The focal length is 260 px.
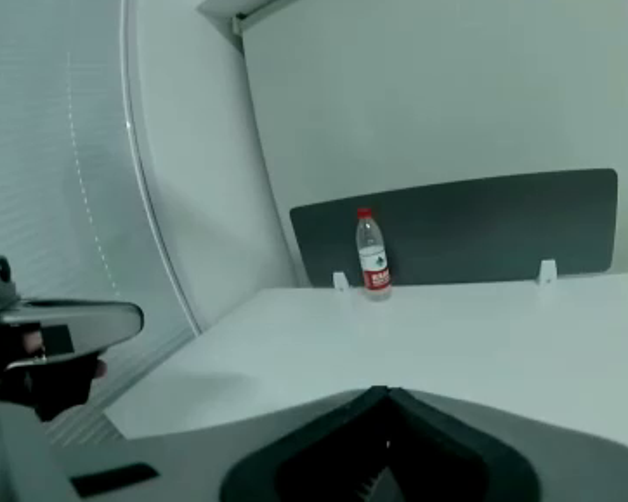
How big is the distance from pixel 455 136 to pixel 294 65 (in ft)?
1.91

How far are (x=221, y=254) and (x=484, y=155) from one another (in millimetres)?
849

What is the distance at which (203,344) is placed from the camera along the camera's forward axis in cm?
68.0

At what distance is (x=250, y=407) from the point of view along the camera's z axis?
41.5 cm

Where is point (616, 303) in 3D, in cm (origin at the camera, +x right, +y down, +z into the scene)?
(57.1, 10.1, 28.2)

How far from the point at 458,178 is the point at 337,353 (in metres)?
0.57

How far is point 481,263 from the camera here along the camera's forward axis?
0.52 m

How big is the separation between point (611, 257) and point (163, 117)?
1228 millimetres

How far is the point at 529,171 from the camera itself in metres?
0.53

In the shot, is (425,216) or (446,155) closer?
(425,216)

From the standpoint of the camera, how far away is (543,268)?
1.421 ft

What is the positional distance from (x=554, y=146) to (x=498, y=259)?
36.9cm

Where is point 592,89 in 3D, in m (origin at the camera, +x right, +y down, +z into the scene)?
(0.688, -0.452, 0.369)

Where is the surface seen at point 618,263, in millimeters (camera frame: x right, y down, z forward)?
(881, 29, 437)

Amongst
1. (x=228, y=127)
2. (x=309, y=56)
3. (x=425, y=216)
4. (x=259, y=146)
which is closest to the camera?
(x=425, y=216)

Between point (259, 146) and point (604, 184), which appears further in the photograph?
point (259, 146)

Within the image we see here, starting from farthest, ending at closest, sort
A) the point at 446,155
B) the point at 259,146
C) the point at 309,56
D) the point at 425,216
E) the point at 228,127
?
the point at 259,146
the point at 228,127
the point at 309,56
the point at 446,155
the point at 425,216

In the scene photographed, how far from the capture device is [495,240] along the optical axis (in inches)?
19.21

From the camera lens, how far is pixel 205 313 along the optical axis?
2.616 ft

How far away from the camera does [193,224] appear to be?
794mm

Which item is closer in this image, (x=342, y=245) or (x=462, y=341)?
(x=462, y=341)

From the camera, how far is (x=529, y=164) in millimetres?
527

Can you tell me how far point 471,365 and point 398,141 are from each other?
62.8 cm
